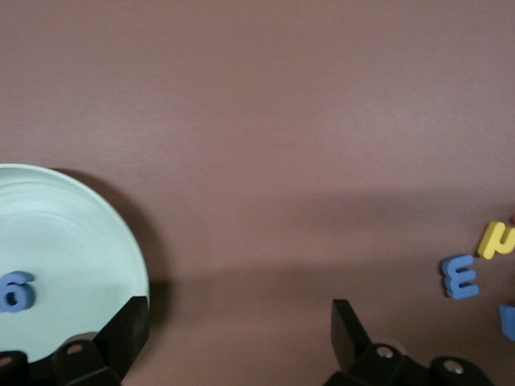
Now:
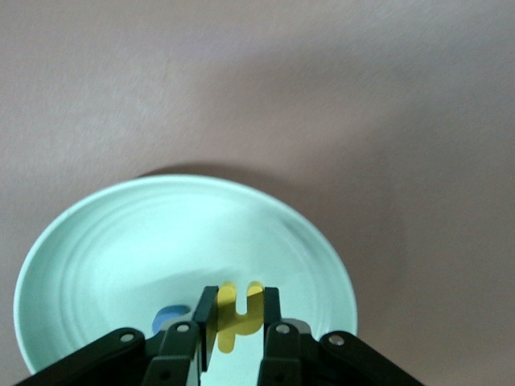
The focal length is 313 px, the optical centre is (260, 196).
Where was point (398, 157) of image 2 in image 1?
[220, 216]
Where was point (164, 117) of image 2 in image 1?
[73, 137]
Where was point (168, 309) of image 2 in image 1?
[18, 272]
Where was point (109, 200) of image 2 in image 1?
[8, 174]
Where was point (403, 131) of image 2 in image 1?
[226, 199]
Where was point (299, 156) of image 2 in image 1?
[153, 192]
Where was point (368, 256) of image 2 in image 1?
[183, 283]
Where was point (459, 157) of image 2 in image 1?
[262, 230]
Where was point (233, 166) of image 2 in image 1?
[107, 183]
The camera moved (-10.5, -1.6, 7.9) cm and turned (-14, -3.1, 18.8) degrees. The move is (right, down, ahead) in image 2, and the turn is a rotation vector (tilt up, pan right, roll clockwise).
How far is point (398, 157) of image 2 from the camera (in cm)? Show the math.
In image 1: (220, 216)
Lens distortion: small
Corrected for the turn = (220, 216) rotated by (14, 3.1, -18.8) degrees = (233, 150)
Shift in x = 233 - 398 = -165 px
Pixels from centre = 233 - 260 = -27 px
Depth = (focal length * move right - pixels from centre * move ahead) / shift = (313 * (-10.5) - (-27) * 7.9) / (-165) = (-3286.5 - (-213.3)) / (-165) = -3073.2 / (-165) = 18.6 cm
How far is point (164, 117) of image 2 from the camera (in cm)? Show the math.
In image 1: (73, 137)
Lens distortion: small
Corrected for the turn = (73, 137) rotated by (14, 3.1, -18.8) degrees = (64, 122)
Shift in x = 64 - 164 = -100 px
Pixels from centre = 64 - 260 = -196 px
Depth = (focal length * move right - pixels from centre * move ahead) / shift = (313 * (-10.5) - (-196) * 7.9) / (-100) = (-3286.5 - (-1548.4)) / (-100) = -1738.1 / (-100) = 17.4 cm
